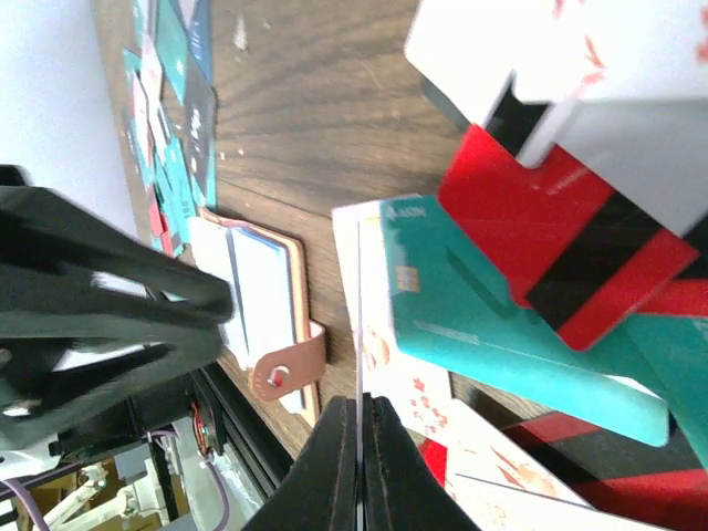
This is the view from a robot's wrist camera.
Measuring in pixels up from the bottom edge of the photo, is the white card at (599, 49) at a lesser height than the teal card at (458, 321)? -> no
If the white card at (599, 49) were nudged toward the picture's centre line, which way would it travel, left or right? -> left
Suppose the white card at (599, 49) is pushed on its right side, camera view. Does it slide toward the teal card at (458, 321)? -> yes
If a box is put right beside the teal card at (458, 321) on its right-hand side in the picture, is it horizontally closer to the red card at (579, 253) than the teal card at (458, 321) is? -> yes
